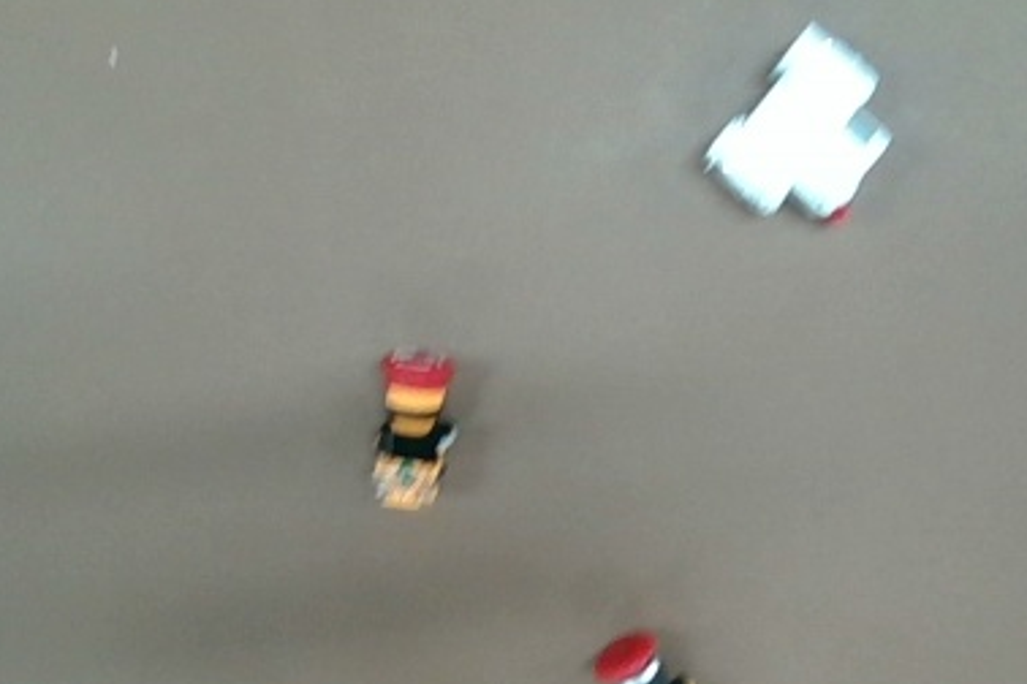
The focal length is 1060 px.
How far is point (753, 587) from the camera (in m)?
0.59
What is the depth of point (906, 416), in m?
0.56
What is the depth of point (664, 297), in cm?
55.3
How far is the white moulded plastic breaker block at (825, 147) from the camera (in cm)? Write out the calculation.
True size ≈ 6.0 cm
Edge pixels: (764, 99), (862, 177)
Apparent size = √((862 − 764)² + (177 − 99)²) = 125 px
Depth = focal length × true size / apparent size = 1060 × 6.0 / 125 = 50.9 cm
